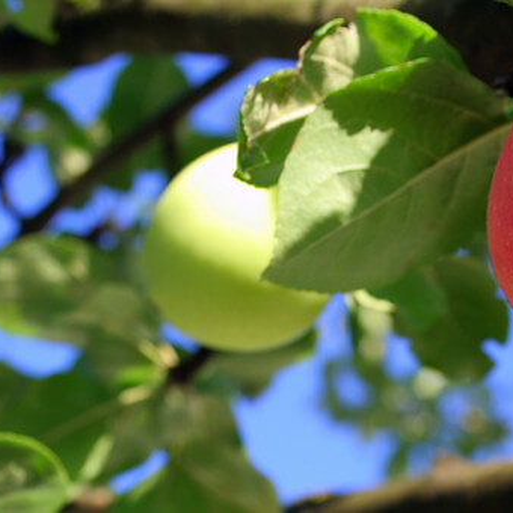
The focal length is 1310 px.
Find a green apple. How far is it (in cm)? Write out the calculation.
Pixel: (221, 260)
Endpoints: (183, 169), (258, 349)
Size in the image = √((258 - 183)² + (349 - 169)²) = 195 px
True size ≈ 5.7 cm
Distance = focal length × true size / size in the image = 1310 × 5.7 / 195 = 38.3 cm
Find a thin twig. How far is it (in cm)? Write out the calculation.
Pixel: (127, 148)
Endpoints: (18, 233), (242, 64)
Size in the image = √((242 - 18)² + (233 - 64)²) = 281 px
True size ≈ 11.7 cm
Distance = focal length × true size / size in the image = 1310 × 11.7 / 281 = 54.5 cm
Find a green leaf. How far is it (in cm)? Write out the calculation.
Pixel: (385, 178)
Endpoints: (276, 281), (485, 85)
Size in the image = √((485 - 276)² + (281 - 85)²) = 287 px
True size ≈ 6.1 cm
Distance = focal length × true size / size in the image = 1310 × 6.1 / 287 = 27.8 cm
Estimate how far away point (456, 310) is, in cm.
42.1
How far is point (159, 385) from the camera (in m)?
0.455
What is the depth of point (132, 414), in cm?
44.4
